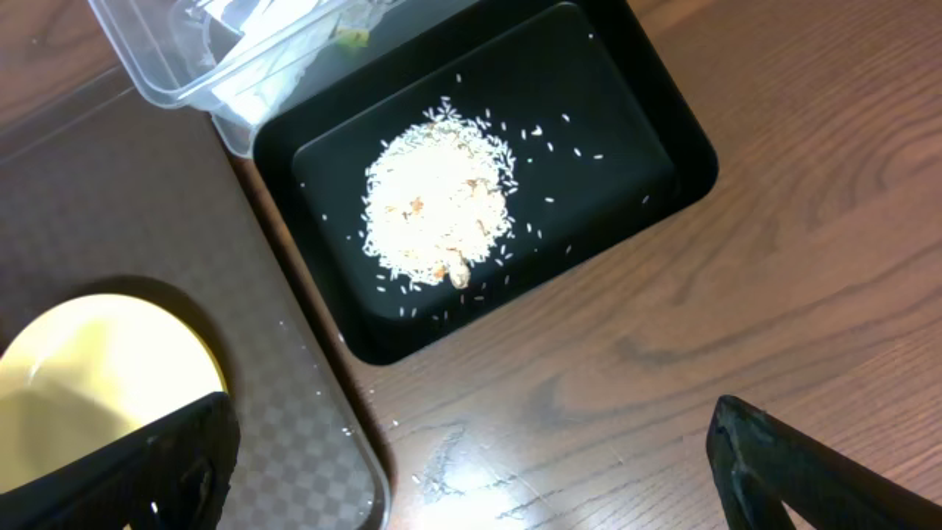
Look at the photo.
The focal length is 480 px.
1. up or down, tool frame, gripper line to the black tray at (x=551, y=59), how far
62 millimetres up
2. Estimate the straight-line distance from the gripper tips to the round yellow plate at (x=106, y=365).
388 millimetres
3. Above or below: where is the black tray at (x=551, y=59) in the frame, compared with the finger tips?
above
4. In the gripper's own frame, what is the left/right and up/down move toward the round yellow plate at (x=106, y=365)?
278 millimetres left and 152 millimetres down
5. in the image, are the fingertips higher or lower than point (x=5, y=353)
lower
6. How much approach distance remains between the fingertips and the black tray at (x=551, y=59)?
310 millimetres
